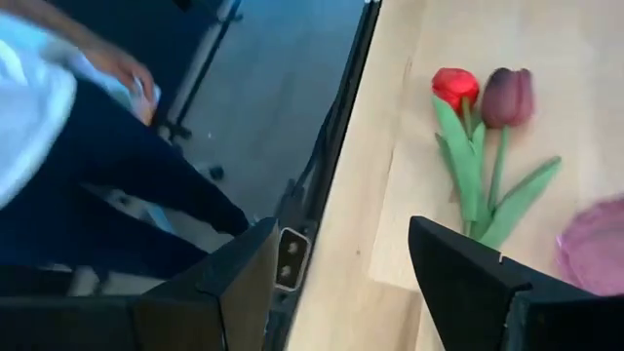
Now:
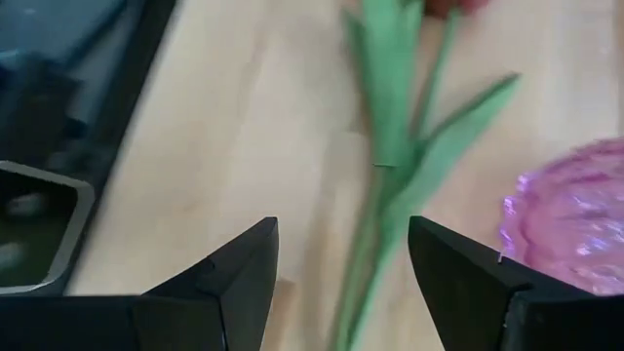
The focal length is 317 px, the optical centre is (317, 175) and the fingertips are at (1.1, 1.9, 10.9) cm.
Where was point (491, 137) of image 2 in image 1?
[546, 199]
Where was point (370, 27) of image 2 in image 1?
[450, 144]
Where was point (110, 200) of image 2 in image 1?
[316, 253]
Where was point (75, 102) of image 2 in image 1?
[302, 198]
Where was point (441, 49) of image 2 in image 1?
[503, 146]
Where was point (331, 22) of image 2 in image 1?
[431, 139]
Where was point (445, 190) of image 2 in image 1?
[515, 236]
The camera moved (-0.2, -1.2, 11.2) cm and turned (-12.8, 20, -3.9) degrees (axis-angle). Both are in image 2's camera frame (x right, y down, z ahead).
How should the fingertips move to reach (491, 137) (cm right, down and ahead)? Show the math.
In image 1: (546, 199)
Lens distortion: small
With the camera's turn undone = (546, 199) rotated by (12.8, -20, 3.9) degrees = (408, 139)
Shift in x = 408 − 491 = -83 px
Pixels from centre = 408 − 317 = 91 px
Depth = (focal length × move right − pixels from centre × move ahead) ÷ shift = (317 × (-0.2) − 91 × 11.2) ÷ (-83) = (-63.4 − 1019.2) ÷ (-83) = -1082.6 ÷ (-83) = 13.0 cm
Right of the camera = (x − centre x) × depth ÷ focal length = (491 − 317) × 13.0 ÷ 317 = 7.1 cm
Down from the camera = (y − centre y) × depth ÷ focal length = (137 − 175) × 13.0 ÷ 317 = -1.6 cm
Offset = (right, down, depth) − fingertips = (7.1, -1.6, 13.0) − (1.1, 1.9, 10.9) = (6.0, -3.5, 2.1) cm
Between the fingers? no
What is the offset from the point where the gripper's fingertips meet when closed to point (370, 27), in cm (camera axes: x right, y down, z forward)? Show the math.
In image 1: (450, 144)
Lens distortion: small
With the camera's turn undone = (450, 144) rotated by (12.8, -20, 3.9) degrees = (339, 80)
Shift in y = 80 − 27 = 53 px
Pixels from centre = 80 − 175 = -95 px
Depth = (focal length × move down − pixels from centre × move ahead) ÷ shift = (317 × (-1.2) − (-95) × 11.2) ÷ 53 = (-380.4 − (-1064)) ÷ 53 = 683.6 ÷ 53 = 12.9 cm
Right of the camera = (x − centre x) × depth ÷ focal length = (370 − 317) × 12.9 ÷ 317 = 2.2 cm
Down from the camera = (y − centre y) × depth ÷ focal length = (27 − 175) × 12.9 ÷ 317 = -6.0 cm
Offset = (right, down, depth) − fingertips = (2.2, -6.0, 12.9) − (1.1, 1.9, 10.9) = (1.1, -7.9, 2.0) cm
Between the fingers? no
